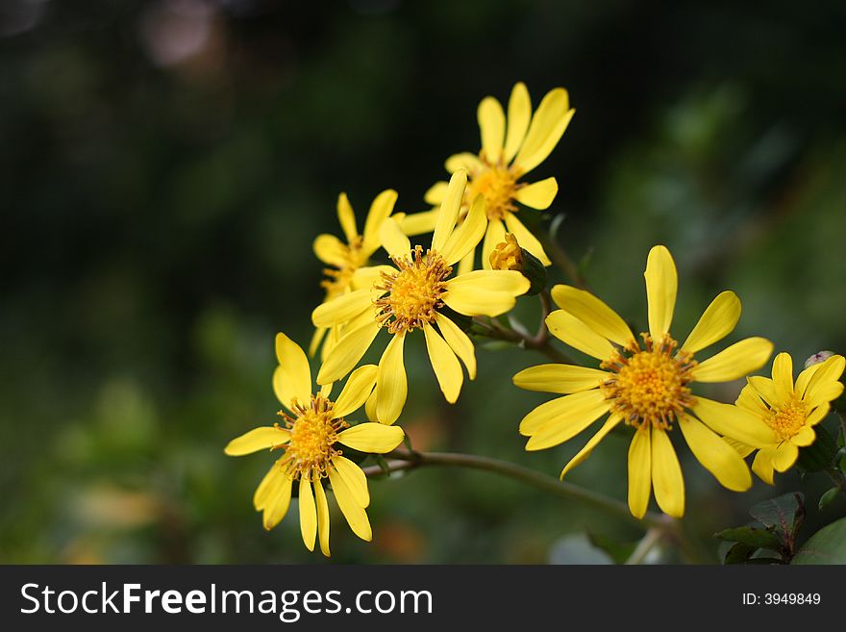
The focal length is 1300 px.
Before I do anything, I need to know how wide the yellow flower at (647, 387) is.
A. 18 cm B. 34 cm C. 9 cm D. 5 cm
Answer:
D
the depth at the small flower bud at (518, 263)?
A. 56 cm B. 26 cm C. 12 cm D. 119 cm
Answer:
B
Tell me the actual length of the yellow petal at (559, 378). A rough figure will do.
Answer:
2 cm.
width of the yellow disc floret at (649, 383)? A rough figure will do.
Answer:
2 cm.
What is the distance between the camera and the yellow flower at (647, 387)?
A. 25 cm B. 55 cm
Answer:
A
